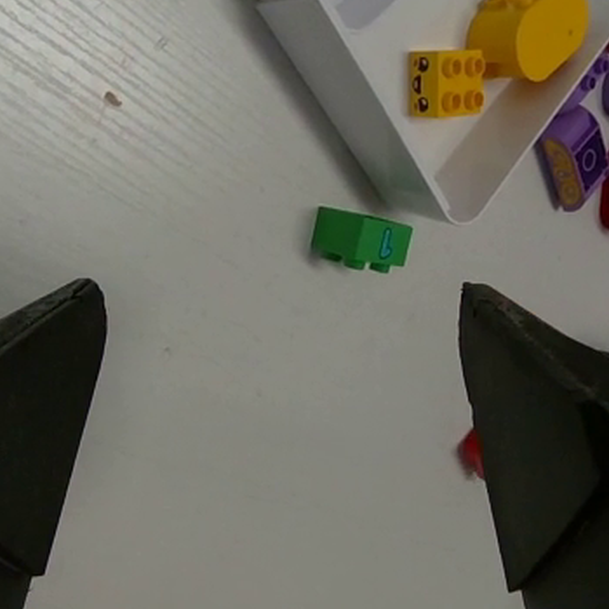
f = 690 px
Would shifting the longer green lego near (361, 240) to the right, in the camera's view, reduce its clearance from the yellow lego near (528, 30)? Yes
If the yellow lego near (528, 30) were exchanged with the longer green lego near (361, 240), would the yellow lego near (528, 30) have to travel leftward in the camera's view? Yes
